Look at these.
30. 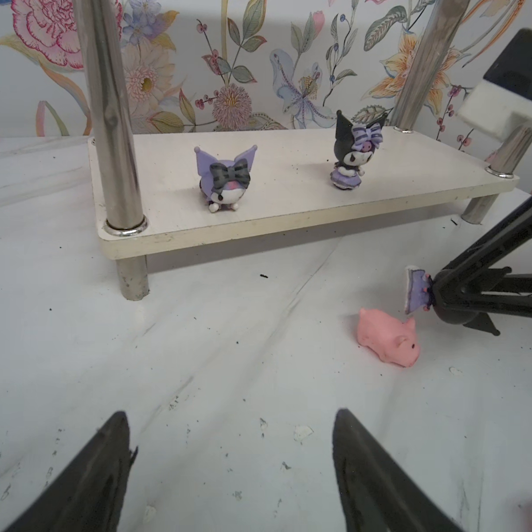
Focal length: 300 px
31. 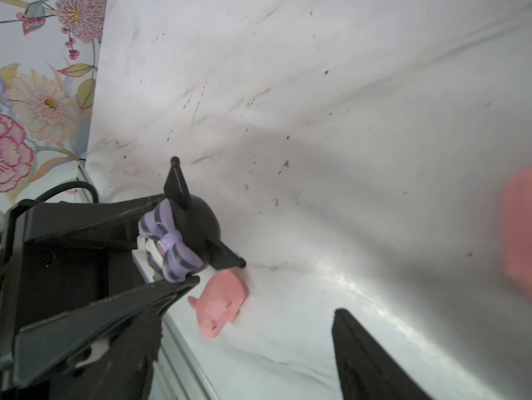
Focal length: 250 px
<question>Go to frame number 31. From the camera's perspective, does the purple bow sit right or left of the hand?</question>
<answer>left</answer>
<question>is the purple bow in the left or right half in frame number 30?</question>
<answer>right</answer>
